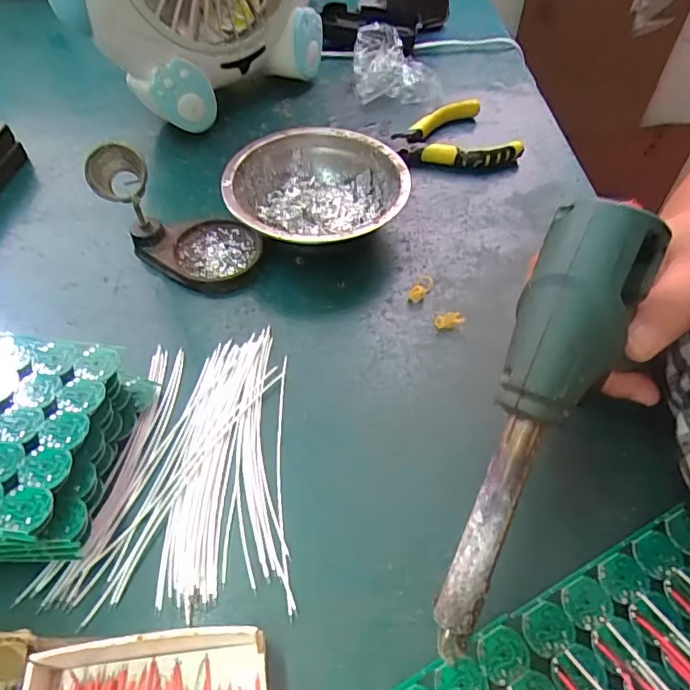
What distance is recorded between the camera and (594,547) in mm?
255

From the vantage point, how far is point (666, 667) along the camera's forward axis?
215 mm

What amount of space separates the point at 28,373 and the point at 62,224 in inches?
6.79

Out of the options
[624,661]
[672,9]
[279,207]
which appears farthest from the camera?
[672,9]

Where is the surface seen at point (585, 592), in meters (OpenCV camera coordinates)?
(0.108, 0.111, 0.231)

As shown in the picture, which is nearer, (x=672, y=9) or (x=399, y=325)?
(x=399, y=325)

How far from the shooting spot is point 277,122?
45.7 centimetres

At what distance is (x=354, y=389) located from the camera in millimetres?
307

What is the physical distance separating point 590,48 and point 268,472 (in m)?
0.751

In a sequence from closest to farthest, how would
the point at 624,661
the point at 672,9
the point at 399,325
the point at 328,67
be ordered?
the point at 624,661
the point at 399,325
the point at 328,67
the point at 672,9

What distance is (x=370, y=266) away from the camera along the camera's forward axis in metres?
0.366

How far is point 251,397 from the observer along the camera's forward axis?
0.296m

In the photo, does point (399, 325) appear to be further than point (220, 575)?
Yes

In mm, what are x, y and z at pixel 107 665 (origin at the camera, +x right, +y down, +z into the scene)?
(-101, 136, 219)

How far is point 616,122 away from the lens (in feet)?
2.663

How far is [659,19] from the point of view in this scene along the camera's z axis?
682mm

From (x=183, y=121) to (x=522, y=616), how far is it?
0.420 metres

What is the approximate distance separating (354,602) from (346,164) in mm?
302

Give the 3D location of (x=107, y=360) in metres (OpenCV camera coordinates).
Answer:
(-0.119, 0.008, 0.259)

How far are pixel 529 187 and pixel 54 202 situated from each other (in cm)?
37.1

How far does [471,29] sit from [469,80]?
0.143m

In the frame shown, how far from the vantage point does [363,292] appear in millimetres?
350

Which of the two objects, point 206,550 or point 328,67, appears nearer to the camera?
point 206,550
